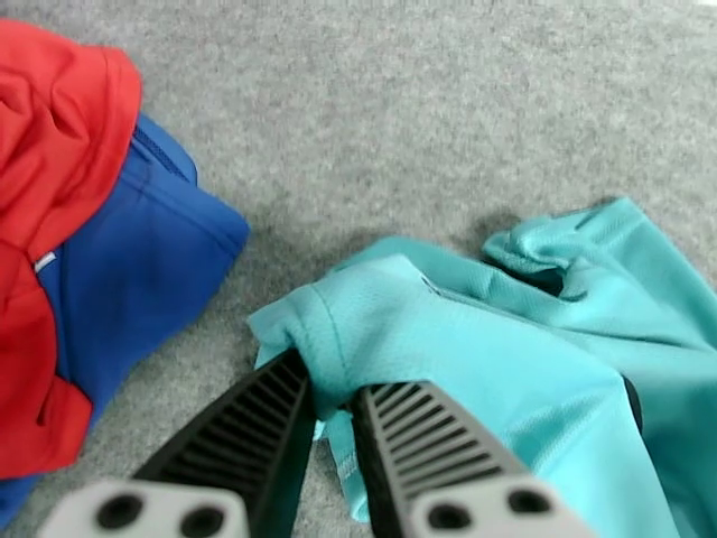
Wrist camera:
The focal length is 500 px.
- I want to know how far the blue shirt located at (134, 269) is from the camera. Answer in a sentence.
- That's 9.4 in.
- How far does the red shirt located at (56, 156) lie from the point of view of this shot? Answer in a sentence.
- The depth is 9.6 in.
- What's the depth to pixel (75, 314)? Tell me briefly.
- Approximately 9.1 in.
- Identify whichever of pixel (264, 179) and pixel (419, 400) lies farther from the camera. Tell me briefly.
- Farther: pixel (264, 179)
- Let me know the depth of pixel (447, 200). Answer in a sentence.
- I'd estimate 10.6 in.
